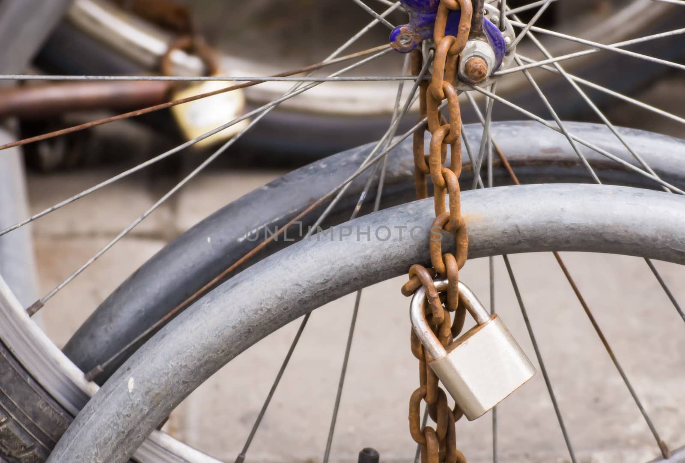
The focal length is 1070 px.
Operator: Whats the length of the silver padlock
Use cm. Digits only.
Robot: 7
Operator: How far is the padlock shackle located at (x=423, y=323) from me, looking through this camera in cm? Digits only.
Robot: 51
Operator: Is the padlock shackle located at (x=423, y=323)'s width bigger than 2 cm? Answer yes or no.
Robot: Yes.
Operator: How wide does the hand have to open to take the silver padlock in cm? Digits only.
Robot: 4
Operator: how far apart the silver padlock located at (x=472, y=356) and the padlock shackle located at (x=423, y=323)
Use cm. Digits only.
Robot: 3
